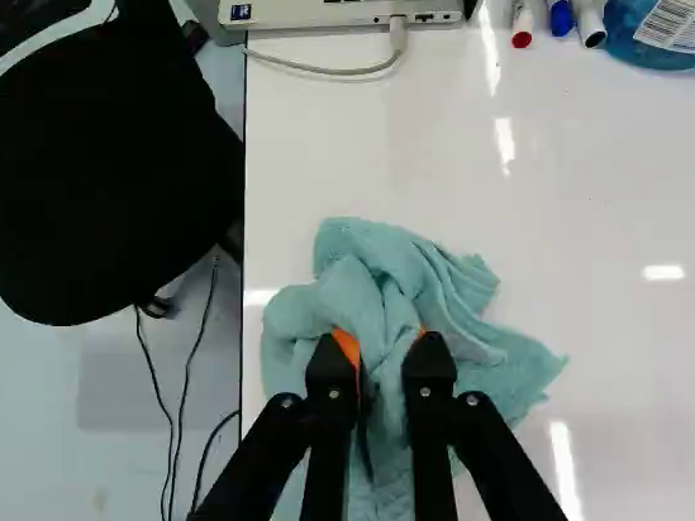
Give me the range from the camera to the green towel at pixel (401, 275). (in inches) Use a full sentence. The green towel at pixel (401, 275) has a depth from the camera of 5.7in.
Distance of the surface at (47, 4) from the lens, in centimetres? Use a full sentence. Measured from the camera, the surface at (47, 4) is 54.6cm away.
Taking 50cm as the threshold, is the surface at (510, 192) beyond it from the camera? No
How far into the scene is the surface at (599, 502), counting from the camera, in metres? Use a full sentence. The estimated depth of the surface at (599, 502) from the camera is 0.167m.
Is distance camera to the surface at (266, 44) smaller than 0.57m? Yes
